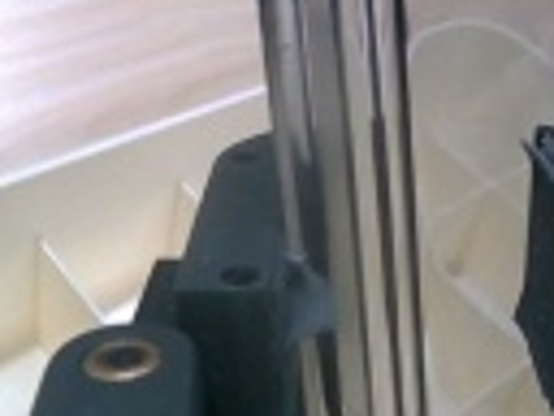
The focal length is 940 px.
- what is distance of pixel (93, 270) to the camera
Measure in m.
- 0.337 m
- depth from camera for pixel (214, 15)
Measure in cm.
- 51.7 cm
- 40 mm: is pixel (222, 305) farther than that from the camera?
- Yep
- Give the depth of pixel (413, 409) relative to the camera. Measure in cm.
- 9.1 cm
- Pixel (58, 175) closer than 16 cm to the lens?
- Nope
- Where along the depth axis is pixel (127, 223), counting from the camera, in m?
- 0.335 m
